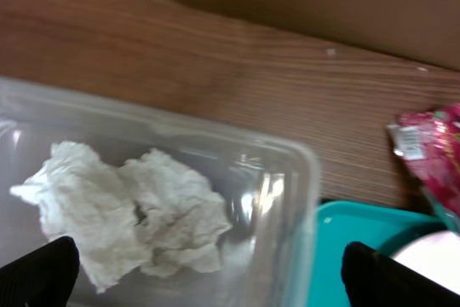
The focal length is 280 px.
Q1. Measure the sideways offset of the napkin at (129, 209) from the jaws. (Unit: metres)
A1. 0.066 m left

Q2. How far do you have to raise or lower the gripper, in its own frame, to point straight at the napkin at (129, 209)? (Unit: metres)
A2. 0.068 m down

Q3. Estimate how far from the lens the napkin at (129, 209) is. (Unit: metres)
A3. 0.226 m

